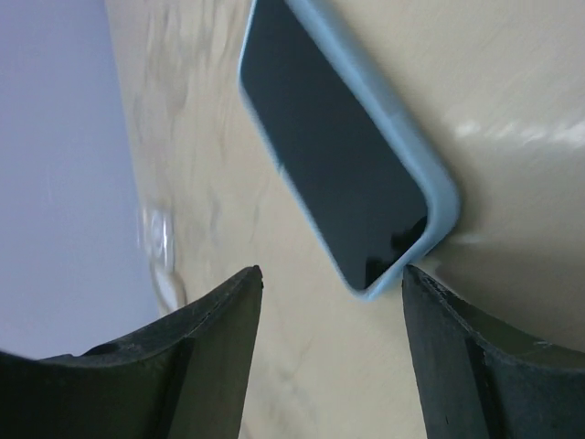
Measured along the approach axis, the fingertips are short of the phone case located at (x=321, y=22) by 8.6 centimeters.
